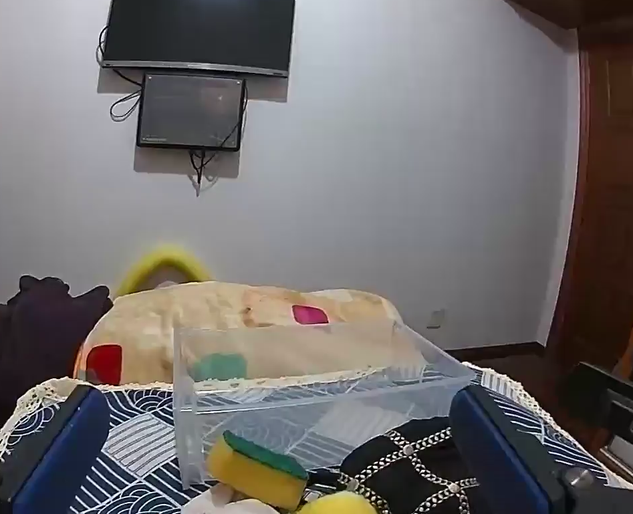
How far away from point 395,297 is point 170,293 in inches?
49.70

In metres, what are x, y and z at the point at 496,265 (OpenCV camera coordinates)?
(0.968, 0.036, 2.063)

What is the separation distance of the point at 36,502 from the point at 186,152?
1.572 meters

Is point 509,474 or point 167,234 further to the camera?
point 167,234

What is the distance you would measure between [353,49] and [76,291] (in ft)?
5.039

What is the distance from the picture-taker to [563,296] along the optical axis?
6.940ft

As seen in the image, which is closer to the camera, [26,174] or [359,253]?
[26,174]

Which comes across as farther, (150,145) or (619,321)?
(619,321)

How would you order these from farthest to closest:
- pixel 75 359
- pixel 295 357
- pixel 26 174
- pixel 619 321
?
pixel 619 321 → pixel 26 174 → pixel 75 359 → pixel 295 357

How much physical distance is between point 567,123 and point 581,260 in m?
0.807

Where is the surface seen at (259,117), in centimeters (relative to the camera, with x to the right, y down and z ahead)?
(-22.0, -55.1, 155.1)

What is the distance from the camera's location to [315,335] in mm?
450

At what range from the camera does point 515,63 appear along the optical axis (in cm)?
185.3

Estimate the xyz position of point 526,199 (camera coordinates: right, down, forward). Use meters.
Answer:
(1.158, -0.321, 2.040)

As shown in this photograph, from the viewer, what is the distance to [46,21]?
1.189 m

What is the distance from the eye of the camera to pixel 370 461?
247 mm

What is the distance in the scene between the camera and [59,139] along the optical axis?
1.326 m

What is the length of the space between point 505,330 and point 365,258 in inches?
41.73

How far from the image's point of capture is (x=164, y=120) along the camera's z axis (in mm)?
1377

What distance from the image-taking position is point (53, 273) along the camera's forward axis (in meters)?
1.423

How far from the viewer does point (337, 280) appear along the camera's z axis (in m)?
1.801

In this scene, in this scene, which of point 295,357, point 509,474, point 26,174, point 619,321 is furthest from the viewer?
point 619,321

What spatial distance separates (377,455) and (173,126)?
1.411m
